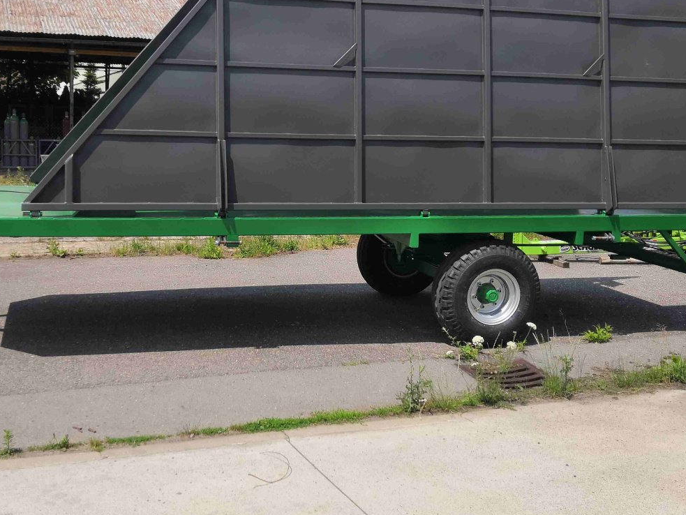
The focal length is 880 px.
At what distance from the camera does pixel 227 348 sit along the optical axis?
6761 mm

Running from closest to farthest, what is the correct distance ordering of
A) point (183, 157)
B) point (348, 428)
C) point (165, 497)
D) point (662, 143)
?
point (165, 497) < point (348, 428) < point (183, 157) < point (662, 143)

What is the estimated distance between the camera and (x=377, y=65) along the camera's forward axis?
6.61 metres

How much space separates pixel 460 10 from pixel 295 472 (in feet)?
12.9

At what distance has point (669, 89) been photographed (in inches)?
291

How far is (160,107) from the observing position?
6.13m

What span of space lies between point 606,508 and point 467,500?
0.65 m

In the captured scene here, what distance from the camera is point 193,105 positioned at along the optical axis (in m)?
6.21

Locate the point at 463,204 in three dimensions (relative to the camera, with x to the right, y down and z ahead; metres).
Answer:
(0.92, -0.42, 6.88)

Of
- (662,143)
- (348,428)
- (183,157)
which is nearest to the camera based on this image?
(348,428)

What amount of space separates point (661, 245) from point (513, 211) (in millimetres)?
3890

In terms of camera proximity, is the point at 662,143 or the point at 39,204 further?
the point at 662,143

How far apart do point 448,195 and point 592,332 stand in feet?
6.04

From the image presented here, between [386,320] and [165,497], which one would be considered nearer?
[165,497]

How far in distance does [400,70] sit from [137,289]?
12.2ft

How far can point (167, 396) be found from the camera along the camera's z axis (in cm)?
563

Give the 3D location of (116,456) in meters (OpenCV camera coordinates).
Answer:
(-1.22, 1.06, 4.70)

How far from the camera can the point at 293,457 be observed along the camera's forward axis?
15.6ft

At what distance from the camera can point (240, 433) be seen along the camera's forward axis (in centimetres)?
512

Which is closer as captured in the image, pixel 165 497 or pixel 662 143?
pixel 165 497

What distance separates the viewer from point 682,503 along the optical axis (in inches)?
175

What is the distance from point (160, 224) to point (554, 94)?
3.27 meters

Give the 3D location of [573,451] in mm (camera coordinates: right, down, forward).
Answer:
(1276, 1071, 5053)
